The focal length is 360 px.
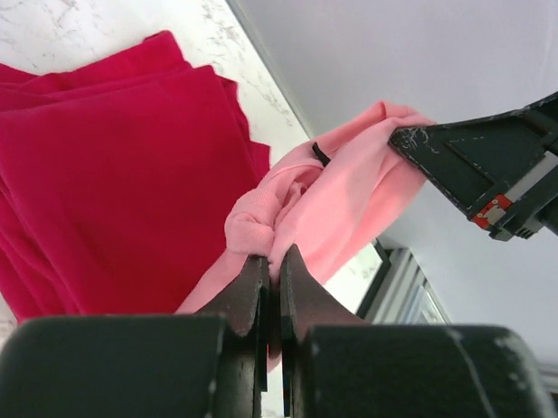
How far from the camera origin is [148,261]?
0.821ft

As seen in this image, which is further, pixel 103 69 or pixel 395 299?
pixel 395 299

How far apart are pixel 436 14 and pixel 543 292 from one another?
0.424 meters

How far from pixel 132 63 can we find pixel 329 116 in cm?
29.5

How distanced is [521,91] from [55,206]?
44.2cm

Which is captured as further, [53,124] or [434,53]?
[434,53]

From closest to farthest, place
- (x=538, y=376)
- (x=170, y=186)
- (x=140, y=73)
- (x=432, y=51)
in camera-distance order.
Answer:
1. (x=538, y=376)
2. (x=170, y=186)
3. (x=140, y=73)
4. (x=432, y=51)

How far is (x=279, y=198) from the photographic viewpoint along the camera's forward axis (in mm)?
165

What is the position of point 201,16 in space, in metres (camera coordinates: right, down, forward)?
(-0.086, -0.212, 0.388)

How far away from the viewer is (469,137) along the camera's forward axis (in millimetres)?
216

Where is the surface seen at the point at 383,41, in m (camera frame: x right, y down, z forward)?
(0.123, -0.198, 0.417)

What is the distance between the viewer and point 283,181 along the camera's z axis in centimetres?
17.7

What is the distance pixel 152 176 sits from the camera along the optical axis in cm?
26.7

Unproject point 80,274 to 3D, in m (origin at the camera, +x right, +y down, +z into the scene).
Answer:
(-0.123, 0.040, 0.217)

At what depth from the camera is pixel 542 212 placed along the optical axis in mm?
179

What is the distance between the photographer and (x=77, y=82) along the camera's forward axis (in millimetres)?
271

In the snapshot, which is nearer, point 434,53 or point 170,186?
point 170,186

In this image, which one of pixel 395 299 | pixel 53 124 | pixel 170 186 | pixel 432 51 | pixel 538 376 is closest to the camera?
pixel 538 376

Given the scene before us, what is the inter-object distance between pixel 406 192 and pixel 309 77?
1.036ft

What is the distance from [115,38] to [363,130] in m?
0.242

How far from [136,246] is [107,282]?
0.030 meters

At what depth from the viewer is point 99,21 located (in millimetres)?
311

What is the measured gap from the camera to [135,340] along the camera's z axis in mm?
33
